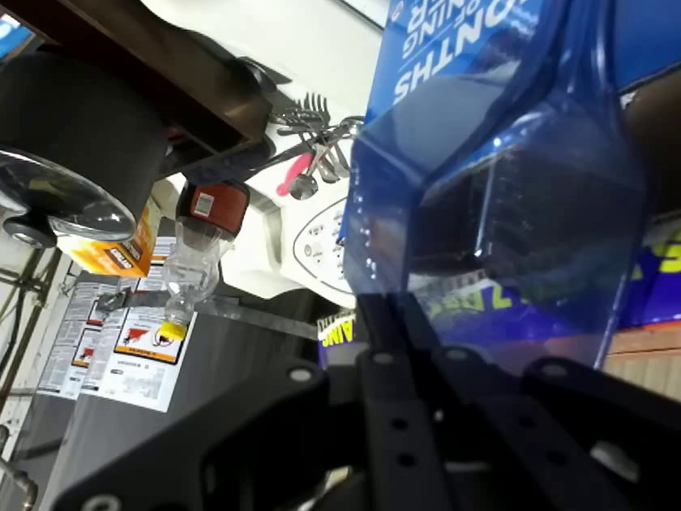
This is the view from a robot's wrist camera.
Prompt: Estimate how far from the lens the spot at pixel column 372, row 302 is.
Response: about 6.3 in

Prompt: The spot at pixel column 219, row 54 closer than the spot at pixel column 209, row 366?
Response: yes

Prompt: How much farther into the scene does the spot at pixel column 301, row 228 lie than the spot at pixel column 49, row 0?
Response: about 13.9 in

Prompt: What's the range from the camera to the spot at pixel column 0, row 329?
Response: about 73.9 in

Prompt: At what distance from the camera does the spot at pixel column 260, row 254 appear?
Response: about 38.0 in

Prompt: From the spot at pixel column 0, row 329, how far is the spot at pixel column 49, row 0?
Response: about 66.5 in

